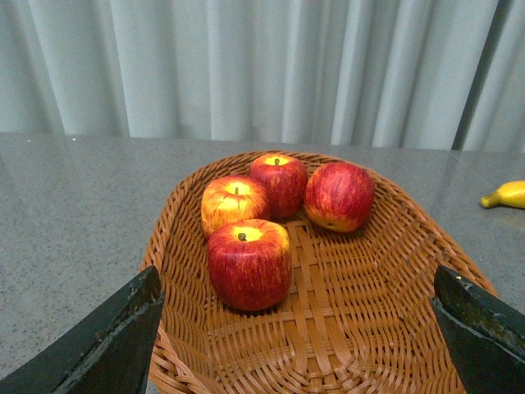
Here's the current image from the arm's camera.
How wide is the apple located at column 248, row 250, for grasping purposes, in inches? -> 2.5 in
